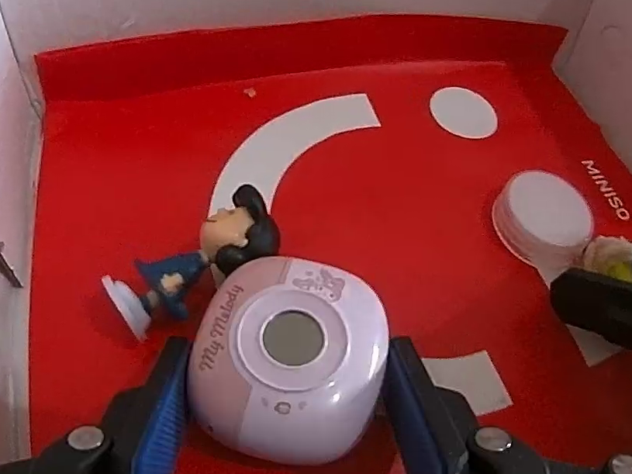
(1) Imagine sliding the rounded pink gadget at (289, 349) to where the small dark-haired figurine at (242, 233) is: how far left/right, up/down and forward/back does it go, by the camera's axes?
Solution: 13 mm to the left, 25 mm up, 26 mm forward
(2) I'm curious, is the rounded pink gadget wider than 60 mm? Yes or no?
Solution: no
